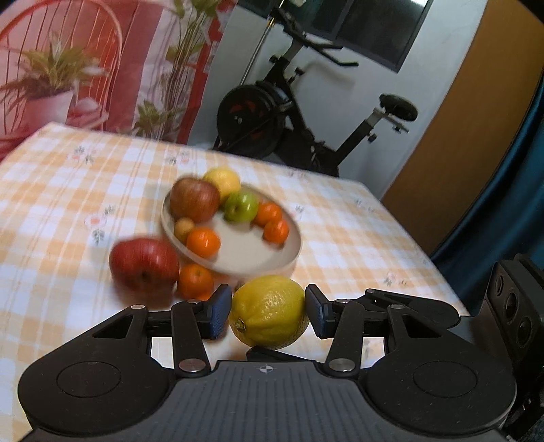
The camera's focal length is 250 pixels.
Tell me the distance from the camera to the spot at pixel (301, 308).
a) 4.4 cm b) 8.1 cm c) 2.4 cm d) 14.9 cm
d
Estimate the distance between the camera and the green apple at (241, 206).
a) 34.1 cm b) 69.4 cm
a
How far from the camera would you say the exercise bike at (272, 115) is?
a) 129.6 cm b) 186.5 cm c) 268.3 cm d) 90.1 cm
a
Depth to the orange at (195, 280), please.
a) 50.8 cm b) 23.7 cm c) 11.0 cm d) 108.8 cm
b
